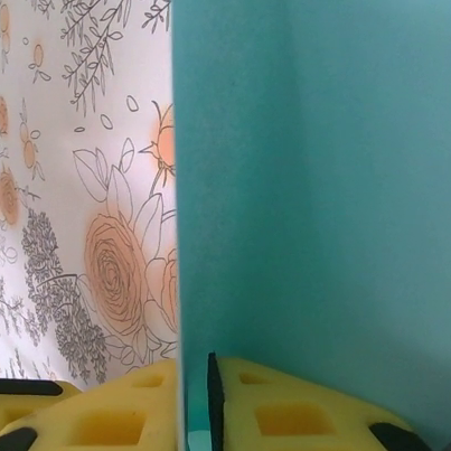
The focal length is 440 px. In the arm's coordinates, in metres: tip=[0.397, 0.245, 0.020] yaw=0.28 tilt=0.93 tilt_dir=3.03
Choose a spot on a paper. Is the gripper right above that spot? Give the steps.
Paper: pixel (362, 188)
Spot straight below the gripper: (230, 364)
Error right in the picture ~ 0.033 m
Error up in the picture ~ 0.042 m
Picture right, in the arm's axes = (cos(yaw), sin(yaw)) = (cos(0.28), sin(0.28)) = (0.961, 0.276)
Picture up, in the arm's axes = (-sin(yaw), cos(yaw)) = (-0.276, 0.961)
Move = error right * picture right + error up * picture up = 0.033 * (0.961, 0.276) + 0.042 * (-0.276, 0.961) = (0.020, 0.049) m
Target = tip + move = (0.397, 0.245) + (0.020, 0.049) = (0.417, 0.294) m
Distance to move = sqrt(0.020**2 + 0.049**2) = 0.053 m
Lined up (within 0.02 m)? 0.053 >= 0.02, so no
